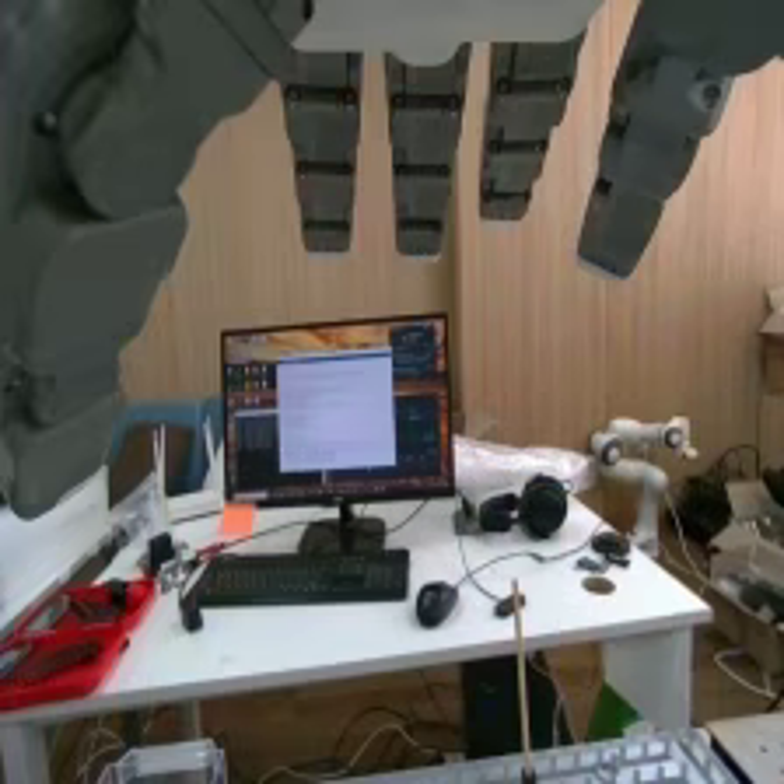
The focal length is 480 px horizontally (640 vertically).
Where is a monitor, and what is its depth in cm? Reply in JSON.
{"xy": [344, 414], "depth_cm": 111.7}
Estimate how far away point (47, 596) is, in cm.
103.4
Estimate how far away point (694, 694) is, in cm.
180.2
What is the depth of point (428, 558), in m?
1.049
